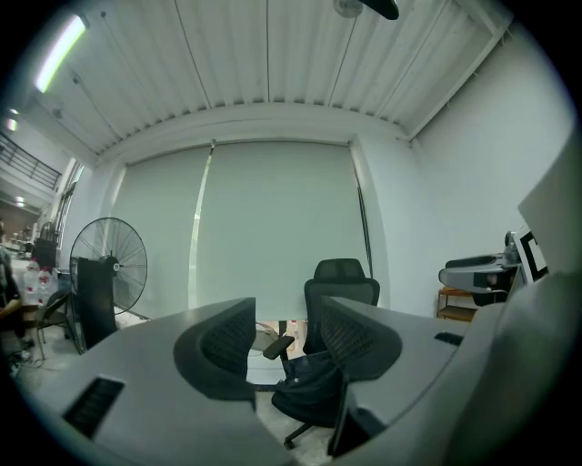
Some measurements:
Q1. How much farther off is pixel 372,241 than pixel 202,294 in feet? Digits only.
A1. 0.7

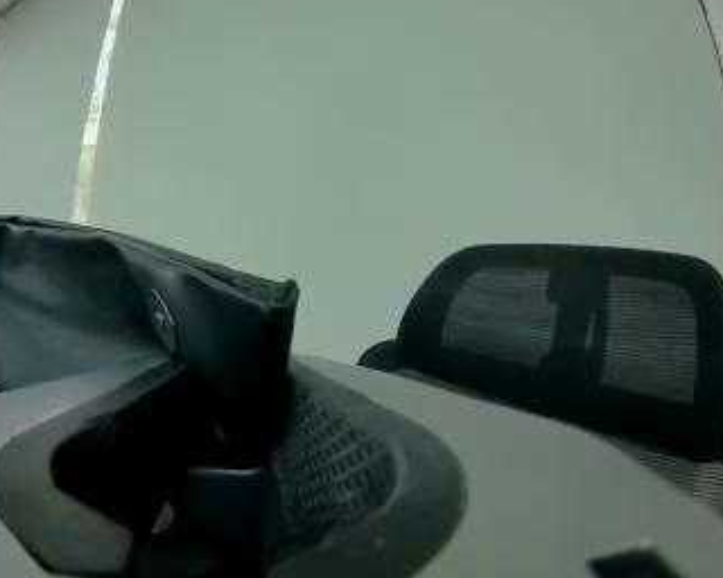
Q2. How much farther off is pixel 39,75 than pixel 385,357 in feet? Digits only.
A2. 1.3

